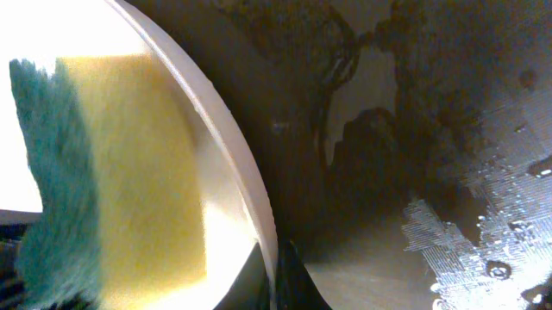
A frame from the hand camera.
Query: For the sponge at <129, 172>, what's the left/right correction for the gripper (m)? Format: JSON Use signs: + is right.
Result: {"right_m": -0.065}
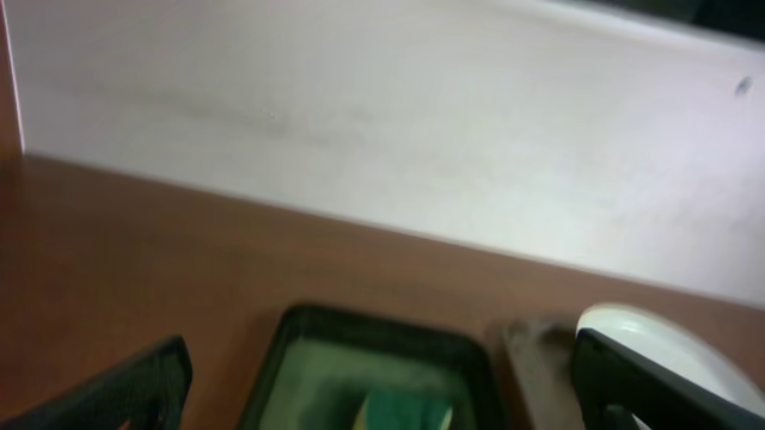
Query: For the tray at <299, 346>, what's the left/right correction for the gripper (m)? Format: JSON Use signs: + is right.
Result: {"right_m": -0.079}
